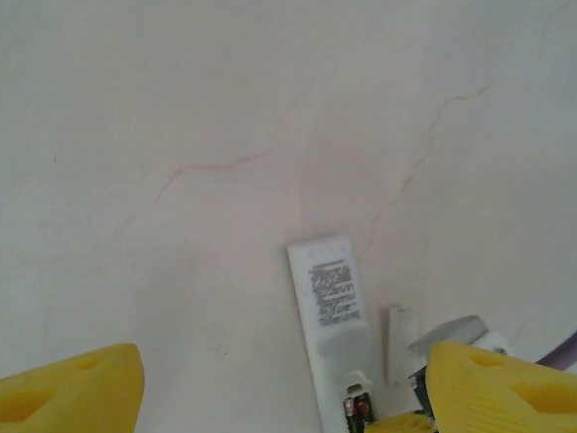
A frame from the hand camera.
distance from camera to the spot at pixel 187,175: 279mm.
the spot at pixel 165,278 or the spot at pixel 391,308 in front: The spot at pixel 165,278.
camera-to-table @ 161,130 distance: 278mm.
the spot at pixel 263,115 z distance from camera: 301mm.
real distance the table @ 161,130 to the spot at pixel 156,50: 61mm.
